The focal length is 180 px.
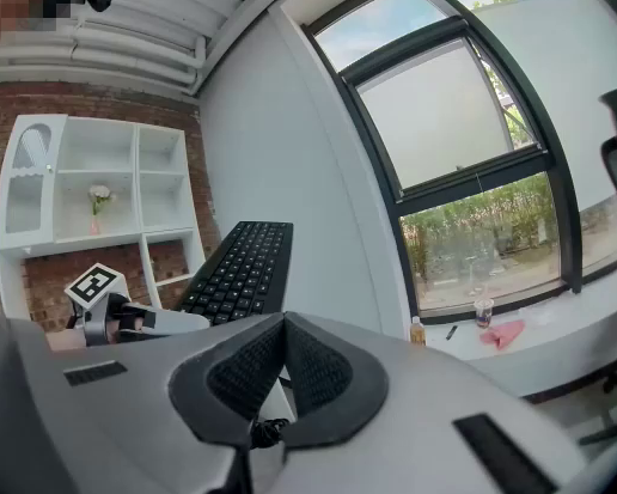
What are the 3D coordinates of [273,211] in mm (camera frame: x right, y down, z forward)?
(-196, -200, 984)

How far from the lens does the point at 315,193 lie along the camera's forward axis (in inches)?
32.58

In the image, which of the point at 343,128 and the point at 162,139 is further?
the point at 162,139

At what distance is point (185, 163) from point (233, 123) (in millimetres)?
466

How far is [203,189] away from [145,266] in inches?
32.04

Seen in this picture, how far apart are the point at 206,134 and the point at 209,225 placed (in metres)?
0.834

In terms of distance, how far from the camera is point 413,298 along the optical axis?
0.854 meters

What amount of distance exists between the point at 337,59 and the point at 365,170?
90.3 cm

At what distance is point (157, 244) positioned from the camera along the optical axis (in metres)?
0.936

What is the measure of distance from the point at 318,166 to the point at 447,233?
0.709m

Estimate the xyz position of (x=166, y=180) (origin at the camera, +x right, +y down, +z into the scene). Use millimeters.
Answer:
(-836, -383, 830)

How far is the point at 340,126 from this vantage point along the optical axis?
68.0cm

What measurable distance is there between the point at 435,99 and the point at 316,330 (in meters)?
1.197

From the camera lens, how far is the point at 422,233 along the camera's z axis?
84.5cm

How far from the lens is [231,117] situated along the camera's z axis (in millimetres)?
1047

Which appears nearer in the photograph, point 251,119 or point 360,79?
point 360,79

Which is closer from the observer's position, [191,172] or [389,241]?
[389,241]

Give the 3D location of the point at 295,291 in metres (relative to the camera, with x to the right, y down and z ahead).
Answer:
(-0.067, 0.246, 0.997)

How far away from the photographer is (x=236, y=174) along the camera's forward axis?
110.3 centimetres

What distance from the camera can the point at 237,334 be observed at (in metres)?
0.078

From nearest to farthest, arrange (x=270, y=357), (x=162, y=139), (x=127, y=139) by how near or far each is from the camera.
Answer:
(x=270, y=357), (x=127, y=139), (x=162, y=139)

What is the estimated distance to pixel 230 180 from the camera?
3.764 ft

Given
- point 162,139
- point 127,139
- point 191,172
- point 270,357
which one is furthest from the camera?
point 191,172
